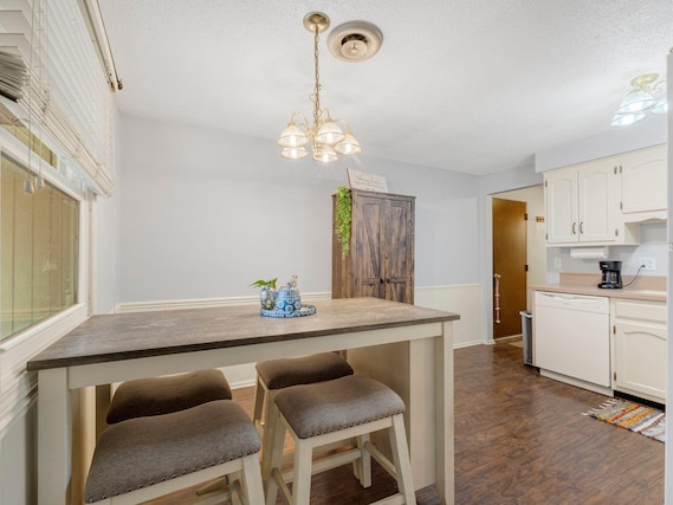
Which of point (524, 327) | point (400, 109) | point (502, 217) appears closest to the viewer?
point (400, 109)

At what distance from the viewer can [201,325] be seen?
137cm

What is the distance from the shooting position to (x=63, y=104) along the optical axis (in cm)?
103

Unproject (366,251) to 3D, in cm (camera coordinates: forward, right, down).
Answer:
(321, 30, -1)

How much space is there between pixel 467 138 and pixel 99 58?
3020 millimetres

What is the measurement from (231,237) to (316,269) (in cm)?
95

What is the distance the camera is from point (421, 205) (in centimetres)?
416

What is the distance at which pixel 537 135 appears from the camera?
310 cm

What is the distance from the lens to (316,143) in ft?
5.96

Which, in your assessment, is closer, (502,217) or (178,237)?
(178,237)

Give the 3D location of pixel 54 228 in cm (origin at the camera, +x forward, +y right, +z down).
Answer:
(130, -116, -10)

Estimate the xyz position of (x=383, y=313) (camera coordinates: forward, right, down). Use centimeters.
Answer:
(162, 25, 32)

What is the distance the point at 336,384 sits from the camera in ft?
4.75

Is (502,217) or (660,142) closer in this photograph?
(660,142)

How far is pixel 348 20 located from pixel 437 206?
119 inches

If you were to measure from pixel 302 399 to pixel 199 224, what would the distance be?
219 centimetres

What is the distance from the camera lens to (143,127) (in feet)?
9.02

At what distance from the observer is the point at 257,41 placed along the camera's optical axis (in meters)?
1.76

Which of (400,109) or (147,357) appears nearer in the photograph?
(147,357)

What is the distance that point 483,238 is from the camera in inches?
180

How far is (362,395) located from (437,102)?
2.21 metres

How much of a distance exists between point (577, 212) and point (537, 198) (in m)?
2.08

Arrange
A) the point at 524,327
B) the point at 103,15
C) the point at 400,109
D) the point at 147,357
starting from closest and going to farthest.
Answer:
the point at 147,357 → the point at 103,15 → the point at 400,109 → the point at 524,327
